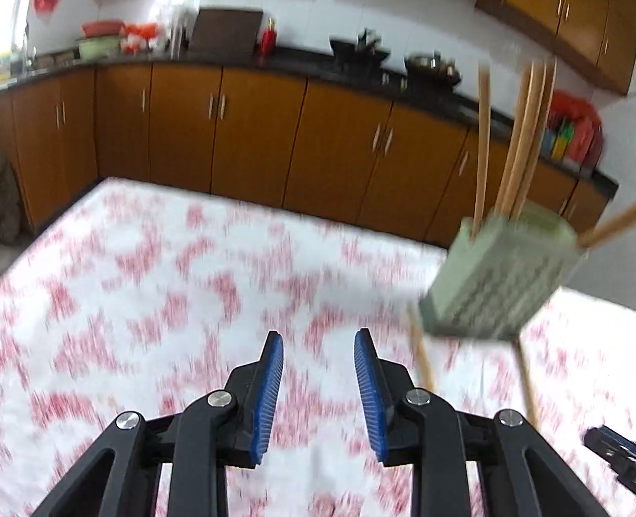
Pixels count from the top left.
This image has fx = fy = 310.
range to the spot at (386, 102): 115.5 cm
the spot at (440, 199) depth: 140.8 cm
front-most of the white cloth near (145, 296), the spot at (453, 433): The spot at (453, 433)
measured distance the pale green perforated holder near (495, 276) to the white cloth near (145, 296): 30.4 cm
